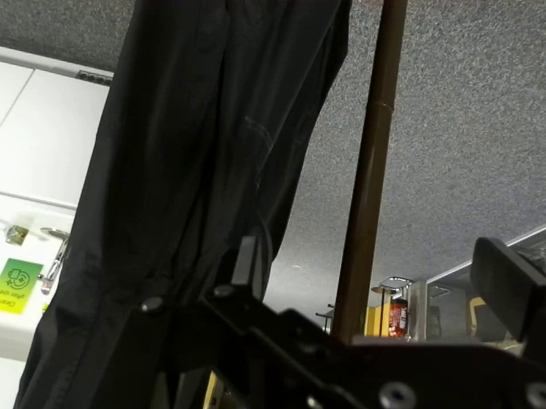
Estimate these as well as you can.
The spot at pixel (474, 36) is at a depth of 5.1 feet.
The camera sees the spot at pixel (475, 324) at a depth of 12.0 feet.
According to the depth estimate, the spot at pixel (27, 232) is 7.4 feet from the camera.
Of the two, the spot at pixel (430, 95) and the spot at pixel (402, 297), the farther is the spot at pixel (402, 297).
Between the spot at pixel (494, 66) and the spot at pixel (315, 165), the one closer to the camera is the spot at pixel (494, 66).
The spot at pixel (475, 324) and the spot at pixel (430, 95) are 8.9 feet apart.
